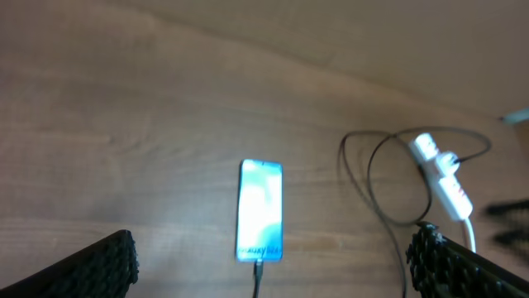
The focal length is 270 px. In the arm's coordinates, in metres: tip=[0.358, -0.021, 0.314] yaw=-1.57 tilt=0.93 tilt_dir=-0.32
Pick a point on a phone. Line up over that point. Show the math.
Phone: pixel (259, 215)
Going straight down, the gripper lands at: (169, 258)
Gap right in the image ≈ 0.129 m
Gap up in the image ≈ 0.067 m
Image right, in the arm's axes = (cos(yaw), sin(yaw)) = (cos(-1.57), sin(-1.57)) = (0.001, -1.000)
Image up, in the arm's axes = (-sin(yaw), cos(yaw)) = (1.000, 0.001)
Move = gap right × image right + gap up × image up = 0.129 × (0.001, -1.000) + 0.067 × (1.000, 0.001) = (0.067, -0.129) m
New position = tip + move = (0.358, -0.021) + (0.067, -0.129) = (0.425, -0.150) m
Distance to move = √(0.067² + (-0.129)²) = 0.145 m
Lined up already (within 0.02 m)? 0.145 ≥ 0.02, so no
